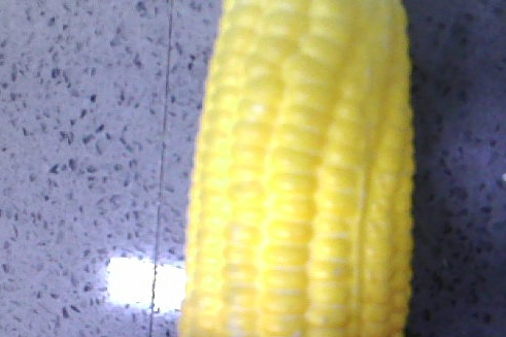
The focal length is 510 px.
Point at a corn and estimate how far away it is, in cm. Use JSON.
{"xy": [299, 249], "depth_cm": 8.6}
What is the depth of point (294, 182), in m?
0.09
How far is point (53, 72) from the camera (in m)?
0.14
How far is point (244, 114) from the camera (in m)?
0.09
